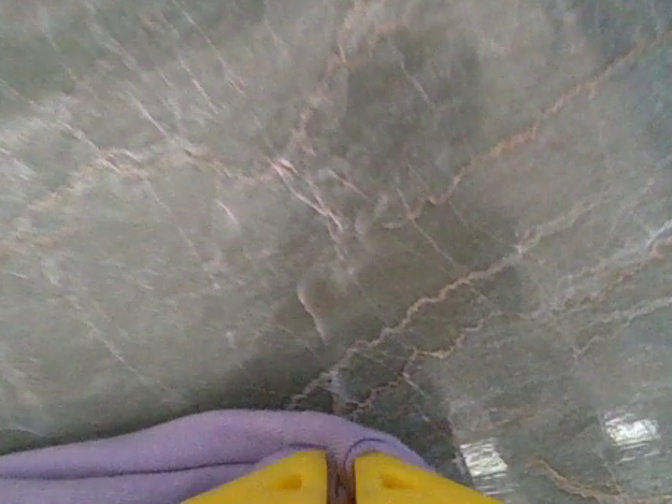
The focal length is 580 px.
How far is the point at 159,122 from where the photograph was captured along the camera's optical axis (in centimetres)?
10.9

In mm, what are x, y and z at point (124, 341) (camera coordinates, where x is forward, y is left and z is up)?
(121, 44, -19)

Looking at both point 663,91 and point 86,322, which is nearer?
point 663,91

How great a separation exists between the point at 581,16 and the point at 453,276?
0.165 ft

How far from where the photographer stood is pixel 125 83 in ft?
0.352

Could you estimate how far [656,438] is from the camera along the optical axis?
11.5 centimetres

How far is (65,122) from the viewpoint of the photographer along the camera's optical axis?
0.362 ft

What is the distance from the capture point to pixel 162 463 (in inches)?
4.65

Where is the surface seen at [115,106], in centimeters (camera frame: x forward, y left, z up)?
(10.9, 4.1, 2.7)

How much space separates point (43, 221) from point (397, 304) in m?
0.073

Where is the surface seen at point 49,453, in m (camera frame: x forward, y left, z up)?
(0.124, 0.062, -0.044)

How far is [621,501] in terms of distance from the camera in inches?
4.68

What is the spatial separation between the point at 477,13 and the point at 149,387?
9.8 cm

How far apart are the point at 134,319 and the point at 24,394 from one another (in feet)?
0.108

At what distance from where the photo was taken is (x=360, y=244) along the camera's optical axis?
0.110 metres

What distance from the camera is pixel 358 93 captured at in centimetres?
10.4

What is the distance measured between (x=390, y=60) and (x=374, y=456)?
0.219 feet

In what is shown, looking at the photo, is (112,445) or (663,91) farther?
(112,445)

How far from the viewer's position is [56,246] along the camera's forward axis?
4.60 inches

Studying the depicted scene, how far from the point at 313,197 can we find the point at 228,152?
18 mm
